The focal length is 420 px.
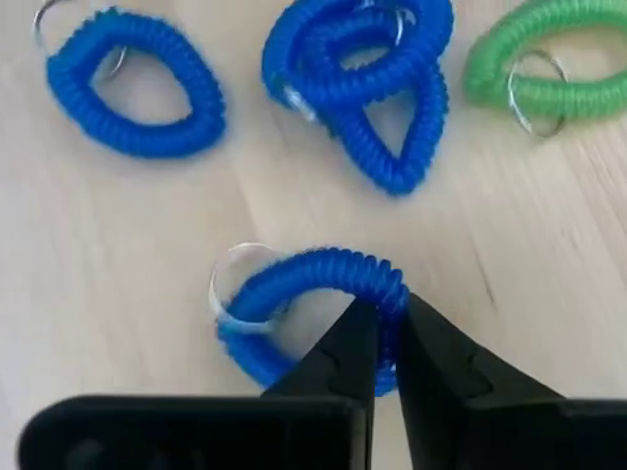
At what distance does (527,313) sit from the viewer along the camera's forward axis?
11.4 cm

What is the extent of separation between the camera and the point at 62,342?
0.449ft

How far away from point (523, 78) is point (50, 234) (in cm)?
15.3

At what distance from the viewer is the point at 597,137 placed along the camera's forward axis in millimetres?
117

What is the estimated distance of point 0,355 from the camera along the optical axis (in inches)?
5.51

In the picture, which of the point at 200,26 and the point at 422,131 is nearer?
the point at 422,131

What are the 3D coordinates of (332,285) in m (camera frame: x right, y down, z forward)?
(0.005, 0.013, 0.109)

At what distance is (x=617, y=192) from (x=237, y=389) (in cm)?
12.4

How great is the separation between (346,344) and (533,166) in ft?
0.28

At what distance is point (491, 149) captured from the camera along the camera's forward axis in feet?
0.40

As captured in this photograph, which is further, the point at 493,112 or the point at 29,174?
the point at 29,174

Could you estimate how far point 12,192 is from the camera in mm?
146

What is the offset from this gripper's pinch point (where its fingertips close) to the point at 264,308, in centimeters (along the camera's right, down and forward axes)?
(-3.2, 0.0, 0.8)

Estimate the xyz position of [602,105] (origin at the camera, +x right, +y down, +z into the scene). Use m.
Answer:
(0.081, -0.036, 0.112)

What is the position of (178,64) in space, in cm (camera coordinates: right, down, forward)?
(-4.1, -5.2, 13.3)

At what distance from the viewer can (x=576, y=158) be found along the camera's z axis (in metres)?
0.12

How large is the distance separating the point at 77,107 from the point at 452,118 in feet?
0.37

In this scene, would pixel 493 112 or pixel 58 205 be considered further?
pixel 58 205

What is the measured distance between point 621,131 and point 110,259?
0.16 meters

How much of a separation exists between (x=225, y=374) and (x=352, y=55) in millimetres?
103

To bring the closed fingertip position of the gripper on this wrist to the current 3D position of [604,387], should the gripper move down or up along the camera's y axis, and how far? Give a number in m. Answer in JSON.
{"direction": "down", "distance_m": 0.022}

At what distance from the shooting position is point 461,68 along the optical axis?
0.412ft

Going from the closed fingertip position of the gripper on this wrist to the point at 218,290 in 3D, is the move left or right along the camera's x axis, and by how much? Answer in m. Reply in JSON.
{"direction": "left", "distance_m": 0.047}

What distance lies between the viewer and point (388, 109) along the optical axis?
126mm

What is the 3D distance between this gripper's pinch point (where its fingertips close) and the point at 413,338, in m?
0.03
